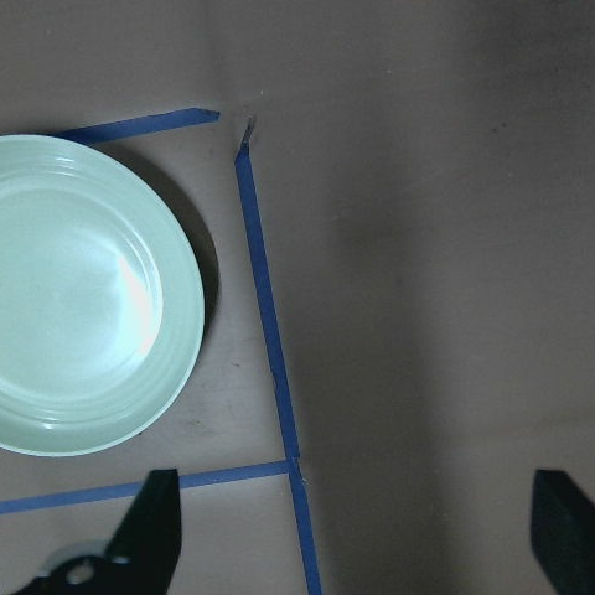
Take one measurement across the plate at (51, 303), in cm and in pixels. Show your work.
Real span ~ 19.6 cm
Opposite edges: (49, 138), (49, 454)
Span in pixels = 454 - 138 = 316 px
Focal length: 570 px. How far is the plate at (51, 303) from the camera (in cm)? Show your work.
Depth = focal length * real span / span in pixels = 570 * 19.6 / 316 = 35.4 cm
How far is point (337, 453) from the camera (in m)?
0.391
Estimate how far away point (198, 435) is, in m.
0.388
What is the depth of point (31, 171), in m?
0.346
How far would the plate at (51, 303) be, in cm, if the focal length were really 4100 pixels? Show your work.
Depth = focal length * real span / span in pixels = 4100 * 19.6 / 316 = 254.3 cm
